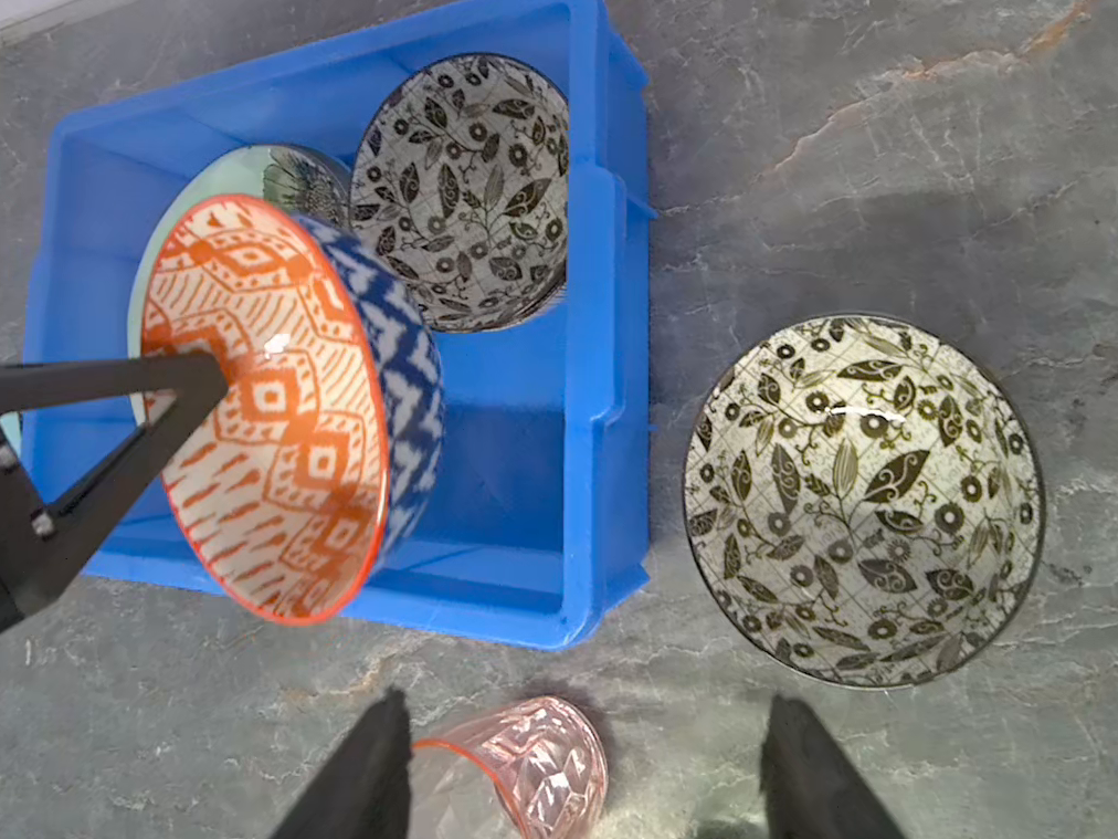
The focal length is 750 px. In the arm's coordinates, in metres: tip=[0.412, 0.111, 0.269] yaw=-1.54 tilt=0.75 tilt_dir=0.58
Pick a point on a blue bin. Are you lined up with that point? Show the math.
Blue bin: at (312, 96)
Going straight down, the gripper lands at: (829, 536)
Error right in the picture ~ -0.240 m
Error up in the picture ~ 0.200 m
Picture right, in the arm's axes = (cos(yaw), sin(yaw)) = (cos(-1.54), sin(-1.54)) = (0.031, -1.000)
Picture up, in the arm's axes = (-sin(yaw), cos(yaw)) = (1.000, 0.031)
Move = error right * picture right + error up * picture up = -0.240 * (0.031, -1.000) + 0.200 * (1.000, 0.031) = (0.193, 0.246) m
Target = tip + move = (0.412, 0.111) + (0.193, 0.246) = (0.605, 0.357) m
Distance to move = sqrt(0.193**2 + 0.246**2) = 0.313 m
Lined up (within 0.02 m)? 0.313 >= 0.02, so no
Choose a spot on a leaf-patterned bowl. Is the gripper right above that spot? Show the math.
Leaf-patterned bowl: at (864, 496)
Going straight down, the gripper lands at: (829, 536)
Error right in the picture ~ 0.013 m
Error up in the picture ~ 0.014 m
Picture right, in the arm's axes = (cos(yaw), sin(yaw)) = (cos(-1.54), sin(-1.54)) = (0.031, -1.000)
Picture up, in the arm's axes = (-sin(yaw), cos(yaw)) = (1.000, 0.031)
Move = error right * picture right + error up * picture up = 0.013 * (0.031, -1.000) + 0.014 * (1.000, 0.031) = (0.014, -0.013) m
Target = tip + move = (0.412, 0.111) + (0.014, -0.013) = (0.426, 0.098) m
Distance to move = sqrt(0.014**2 + (-0.013)**2) = 0.019 m
Lined up (within 0.02 m)? 0.019 < 0.02, so yes
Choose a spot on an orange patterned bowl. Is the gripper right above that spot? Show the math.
Orange patterned bowl: at (297, 483)
Going straight down, the gripper lands at: (829, 536)
Error right in the picture ~ -0.160 m
Error up in the picture ~ 0.022 m
Picture right, in the arm's axes = (cos(yaw), sin(yaw)) = (cos(-1.54), sin(-1.54)) = (0.031, -1.000)
Picture up, in the arm's axes = (-sin(yaw), cos(yaw)) = (1.000, 0.031)
Move = error right * picture right + error up * picture up = -0.160 * (0.031, -1.000) + 0.022 * (1.000, 0.031) = (0.017, 0.161) m
Target = tip + move = (0.412, 0.111) + (0.017, 0.161) = (0.429, 0.272) m
Distance to move = sqrt(0.017**2 + 0.161**2) = 0.162 m
Lined up (within 0.02 m)? 0.162 >= 0.02, so no
